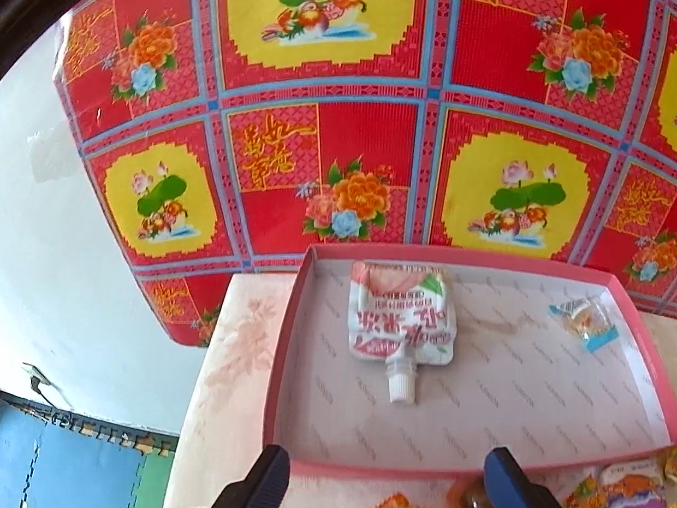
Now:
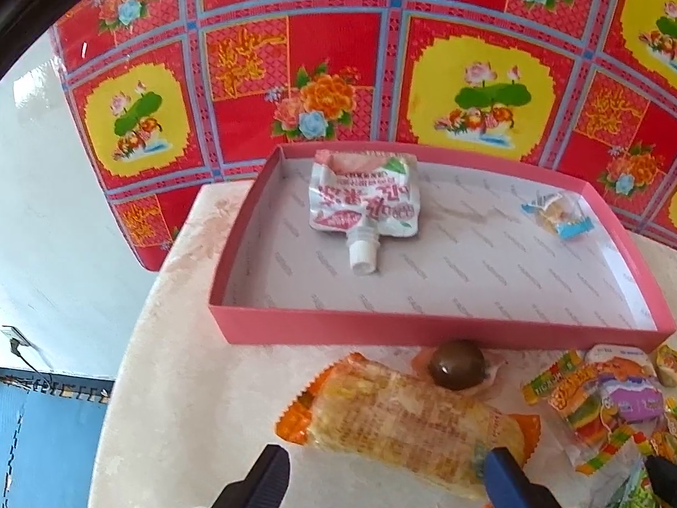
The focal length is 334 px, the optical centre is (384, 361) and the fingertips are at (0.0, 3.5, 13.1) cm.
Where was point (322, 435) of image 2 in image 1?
out of view
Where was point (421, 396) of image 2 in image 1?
out of view
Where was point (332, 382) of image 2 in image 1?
out of view
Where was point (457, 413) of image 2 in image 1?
out of view
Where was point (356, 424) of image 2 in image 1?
out of view
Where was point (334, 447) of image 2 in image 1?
out of view
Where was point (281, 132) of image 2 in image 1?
[313, 229]
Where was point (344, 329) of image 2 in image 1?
[388, 476]
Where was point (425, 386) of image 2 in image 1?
out of view
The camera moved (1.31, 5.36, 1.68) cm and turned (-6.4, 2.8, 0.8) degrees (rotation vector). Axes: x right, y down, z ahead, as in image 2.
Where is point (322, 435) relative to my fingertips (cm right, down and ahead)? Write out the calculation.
In image 1: out of view, so can't triangulate
Depth by eye ≈ 12.6 cm
Right of the camera = (x − centre x) × depth / focal length = (322 − 384) × 12.6 / 334 = -2.3 cm
Down from the camera = (y − centre y) × depth / focal length = (435 − 361) × 12.6 / 334 = 2.8 cm
Offset = (right, down, depth) − fingertips = (-2.3, 2.8, 12.6) − (0.0, 3.5, 13.1) = (-2.3, -0.7, -0.5) cm
Is that point where the fingertips would close? maybe
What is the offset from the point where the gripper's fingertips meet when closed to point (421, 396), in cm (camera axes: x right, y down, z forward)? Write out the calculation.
In image 1: out of view, so can't triangulate
Depth by eye ≈ 13.4 cm
Right of the camera = (x − centre x) × depth / focal length = (421 − 384) × 13.4 / 334 = 1.5 cm
Down from the camera = (y − centre y) × depth / focal length = (396 − 361) × 13.4 / 334 = 1.4 cm
Offset = (right, down, depth) − fingertips = (1.5, 1.4, 13.4) − (0.0, 3.5, 13.1) = (1.5, -2.1, 0.3) cm
Is that point where the fingertips would close? no
